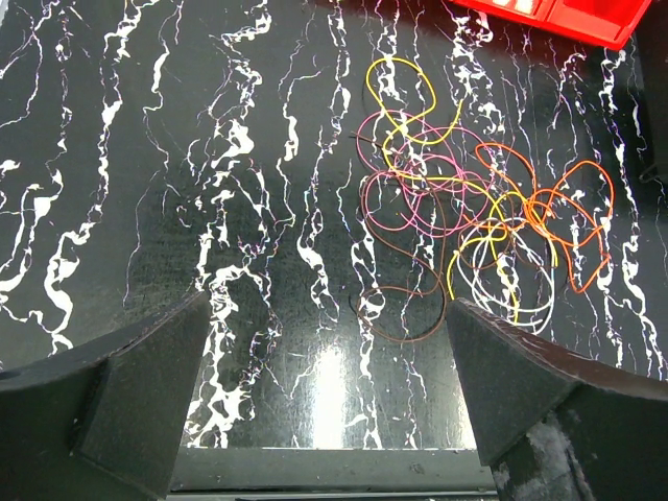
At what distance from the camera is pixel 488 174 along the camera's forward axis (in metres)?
0.47

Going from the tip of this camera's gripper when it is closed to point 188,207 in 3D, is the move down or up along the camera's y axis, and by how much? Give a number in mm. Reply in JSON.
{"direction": "up", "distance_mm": 64}

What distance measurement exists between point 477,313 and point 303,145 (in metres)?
0.34

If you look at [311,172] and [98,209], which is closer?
[98,209]

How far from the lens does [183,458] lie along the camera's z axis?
341mm

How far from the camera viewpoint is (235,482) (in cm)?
35.1

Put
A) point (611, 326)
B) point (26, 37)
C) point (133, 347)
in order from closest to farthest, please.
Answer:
point (133, 347)
point (26, 37)
point (611, 326)

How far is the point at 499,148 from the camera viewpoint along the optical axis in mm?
485

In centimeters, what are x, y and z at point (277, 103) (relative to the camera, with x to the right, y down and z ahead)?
(-6.3, -16.1, 43.5)

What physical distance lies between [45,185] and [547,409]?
0.43 metres

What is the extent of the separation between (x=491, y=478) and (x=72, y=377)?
10.5 centimetres

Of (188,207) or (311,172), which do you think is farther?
(311,172)

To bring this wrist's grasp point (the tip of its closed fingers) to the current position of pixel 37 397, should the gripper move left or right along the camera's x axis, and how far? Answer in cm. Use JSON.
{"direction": "left", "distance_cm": 4.3}

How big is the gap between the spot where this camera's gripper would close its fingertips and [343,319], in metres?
0.25

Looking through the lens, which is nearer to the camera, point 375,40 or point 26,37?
point 26,37

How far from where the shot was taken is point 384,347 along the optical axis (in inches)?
15.58

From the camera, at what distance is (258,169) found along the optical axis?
16.22 inches

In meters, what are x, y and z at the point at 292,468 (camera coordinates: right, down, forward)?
(-0.038, 0.190, 0.359)

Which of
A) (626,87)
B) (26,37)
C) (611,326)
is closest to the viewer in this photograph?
(26,37)

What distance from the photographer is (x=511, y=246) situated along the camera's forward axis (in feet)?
1.49

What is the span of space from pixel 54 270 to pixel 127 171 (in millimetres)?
109

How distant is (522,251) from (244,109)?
34.1 centimetres

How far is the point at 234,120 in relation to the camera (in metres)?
0.42

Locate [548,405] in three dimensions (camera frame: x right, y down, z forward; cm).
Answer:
(4.4, 3.1, 8.3)

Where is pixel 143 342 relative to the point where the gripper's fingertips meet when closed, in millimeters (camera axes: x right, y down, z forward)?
(-43, 2, -54)

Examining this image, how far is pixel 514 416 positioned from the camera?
98 millimetres

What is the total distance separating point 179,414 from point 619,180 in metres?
0.59
